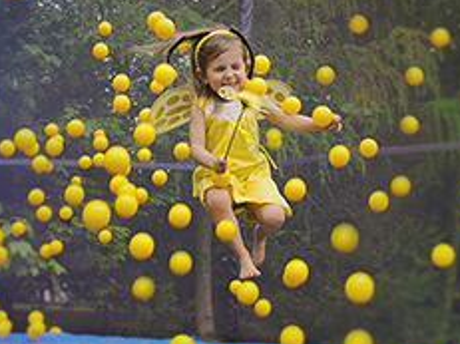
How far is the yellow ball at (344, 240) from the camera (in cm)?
233.8
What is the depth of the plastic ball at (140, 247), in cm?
221.5
